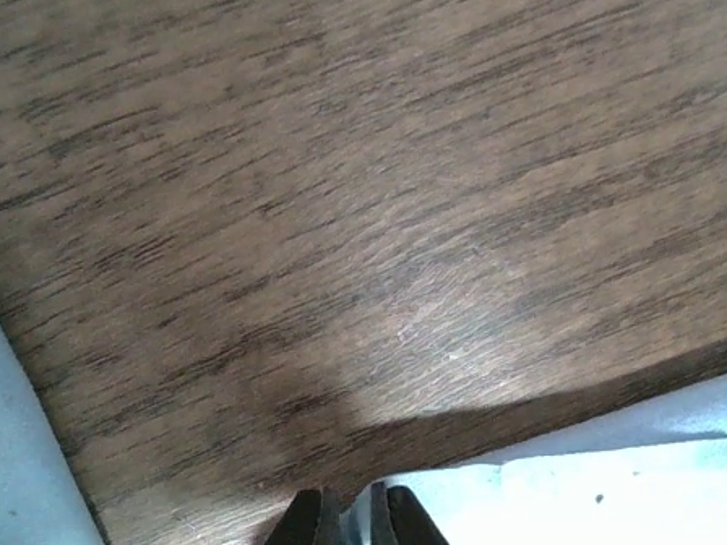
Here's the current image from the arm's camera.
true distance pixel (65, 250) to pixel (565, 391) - 8.1 centimetres
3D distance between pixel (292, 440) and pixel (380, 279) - 2.9 centimetres
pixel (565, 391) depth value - 10.8 centimetres
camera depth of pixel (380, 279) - 9.6 centimetres
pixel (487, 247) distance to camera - 9.8 centimetres
